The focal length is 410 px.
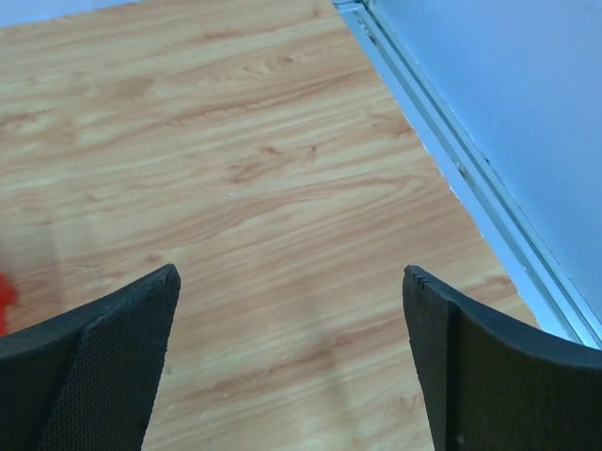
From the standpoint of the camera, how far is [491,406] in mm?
78

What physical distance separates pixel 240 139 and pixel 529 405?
13.65 inches

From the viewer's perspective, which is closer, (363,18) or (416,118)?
(416,118)

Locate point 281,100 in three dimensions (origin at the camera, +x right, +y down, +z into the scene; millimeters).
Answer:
(-19, -126, 406)

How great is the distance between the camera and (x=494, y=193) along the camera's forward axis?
1.294 ft

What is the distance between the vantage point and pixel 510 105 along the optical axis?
377 millimetres

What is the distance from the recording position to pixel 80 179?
356mm

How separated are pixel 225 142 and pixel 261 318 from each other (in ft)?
0.56

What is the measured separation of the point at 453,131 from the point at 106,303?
1.368ft

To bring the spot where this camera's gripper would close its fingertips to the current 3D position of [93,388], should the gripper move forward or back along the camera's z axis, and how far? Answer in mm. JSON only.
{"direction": "back", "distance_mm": 59}

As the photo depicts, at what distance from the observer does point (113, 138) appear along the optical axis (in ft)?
1.24

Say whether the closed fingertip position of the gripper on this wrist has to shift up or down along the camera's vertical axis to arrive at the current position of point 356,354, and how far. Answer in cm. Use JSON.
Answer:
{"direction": "down", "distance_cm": 7.4}

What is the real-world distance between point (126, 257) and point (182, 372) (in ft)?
0.34

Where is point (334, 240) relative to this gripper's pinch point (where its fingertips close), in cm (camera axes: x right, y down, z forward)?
(3.1, -0.7, 18.4)

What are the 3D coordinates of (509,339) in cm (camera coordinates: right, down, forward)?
(4.1, 2.3, 7.9)

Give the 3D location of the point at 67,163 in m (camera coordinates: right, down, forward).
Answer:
(-0.210, -0.055, 0.363)

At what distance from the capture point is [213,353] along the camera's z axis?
28.9cm

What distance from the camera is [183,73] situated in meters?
0.42

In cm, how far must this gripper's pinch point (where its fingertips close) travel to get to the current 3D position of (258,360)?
16.0

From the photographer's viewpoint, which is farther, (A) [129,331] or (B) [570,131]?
(B) [570,131]

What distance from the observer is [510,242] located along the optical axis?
1.188ft

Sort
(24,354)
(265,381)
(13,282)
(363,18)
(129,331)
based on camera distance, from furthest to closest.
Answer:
(363,18)
(13,282)
(265,381)
(129,331)
(24,354)

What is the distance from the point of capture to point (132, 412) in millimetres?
110

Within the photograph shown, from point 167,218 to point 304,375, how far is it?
16.8cm

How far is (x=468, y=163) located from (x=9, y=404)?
0.41 meters

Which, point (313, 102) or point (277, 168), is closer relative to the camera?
point (277, 168)

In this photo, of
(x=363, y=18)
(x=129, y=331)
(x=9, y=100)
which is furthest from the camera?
(x=363, y=18)
